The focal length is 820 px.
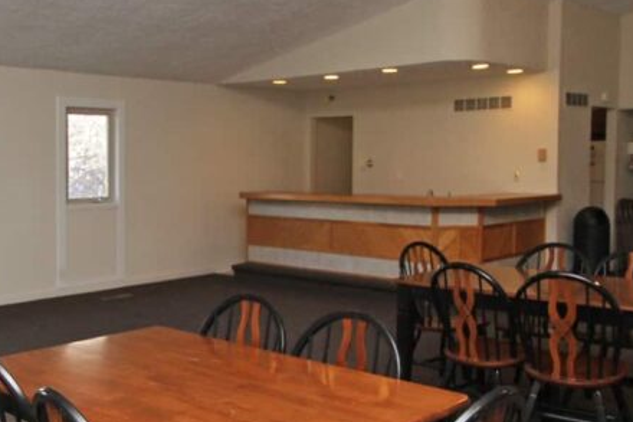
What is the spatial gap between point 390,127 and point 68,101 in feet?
13.2

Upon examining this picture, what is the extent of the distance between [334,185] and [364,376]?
30.1ft

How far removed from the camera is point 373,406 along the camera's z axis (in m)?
2.19

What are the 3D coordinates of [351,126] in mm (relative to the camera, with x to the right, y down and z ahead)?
(477, -1176, 11721)

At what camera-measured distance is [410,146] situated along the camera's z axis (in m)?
10.1

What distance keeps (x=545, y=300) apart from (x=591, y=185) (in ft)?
21.5

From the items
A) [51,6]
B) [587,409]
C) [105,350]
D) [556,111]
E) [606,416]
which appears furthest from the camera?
[556,111]

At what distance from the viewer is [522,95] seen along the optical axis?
916cm

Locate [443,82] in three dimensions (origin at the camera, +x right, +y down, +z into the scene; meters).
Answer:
(1.46, -1.47, 9.77)

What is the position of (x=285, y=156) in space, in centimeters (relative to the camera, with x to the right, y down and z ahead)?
(-43, -71, 1095)

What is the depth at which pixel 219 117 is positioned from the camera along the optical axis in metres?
9.97

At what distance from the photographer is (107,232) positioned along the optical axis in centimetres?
865

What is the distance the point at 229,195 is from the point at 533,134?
11.8 ft

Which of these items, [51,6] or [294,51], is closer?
[51,6]

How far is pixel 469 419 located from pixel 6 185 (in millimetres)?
6915

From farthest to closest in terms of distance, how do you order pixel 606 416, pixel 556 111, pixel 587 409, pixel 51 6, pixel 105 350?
pixel 556 111
pixel 51 6
pixel 587 409
pixel 606 416
pixel 105 350

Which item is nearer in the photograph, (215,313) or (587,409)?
(215,313)

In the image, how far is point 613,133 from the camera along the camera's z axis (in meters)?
10.1

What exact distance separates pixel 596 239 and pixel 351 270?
2.66 m

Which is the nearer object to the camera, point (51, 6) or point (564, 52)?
point (51, 6)

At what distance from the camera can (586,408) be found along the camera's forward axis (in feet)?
14.6

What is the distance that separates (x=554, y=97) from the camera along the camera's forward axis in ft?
29.3

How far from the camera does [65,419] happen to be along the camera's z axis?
1672 millimetres
